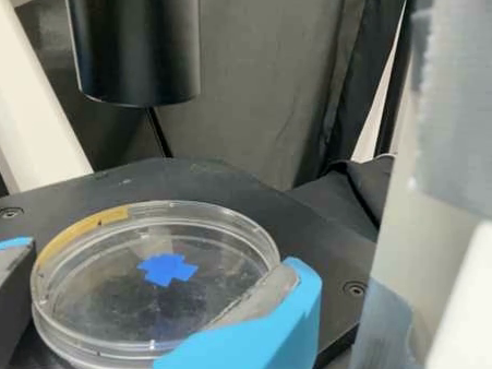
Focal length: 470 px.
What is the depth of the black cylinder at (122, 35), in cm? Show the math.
True span: about 4.3 cm
Edge pixels: (72, 36), (199, 34)
Span in pixels = sqrt((199 - 72)^2 + (36 - 34)^2) = 127 px
Distance from the camera = focal length * true span / span in pixels = 470 * 4.3 / 127 = 15.9 cm
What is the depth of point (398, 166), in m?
0.094
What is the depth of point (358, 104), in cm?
110.5
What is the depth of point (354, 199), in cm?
75.3
